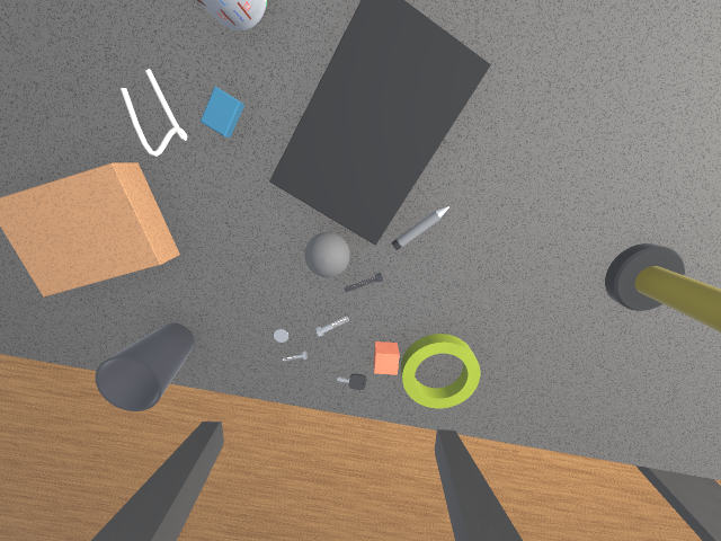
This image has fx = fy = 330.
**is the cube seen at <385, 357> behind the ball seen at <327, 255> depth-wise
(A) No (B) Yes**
(B)

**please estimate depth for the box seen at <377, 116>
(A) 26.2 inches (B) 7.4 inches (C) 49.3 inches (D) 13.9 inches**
(D)

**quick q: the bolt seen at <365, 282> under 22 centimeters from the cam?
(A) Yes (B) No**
(B)

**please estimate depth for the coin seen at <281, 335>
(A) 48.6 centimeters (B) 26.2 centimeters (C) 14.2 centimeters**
(A)

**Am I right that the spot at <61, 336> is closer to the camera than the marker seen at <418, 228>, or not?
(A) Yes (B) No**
(B)

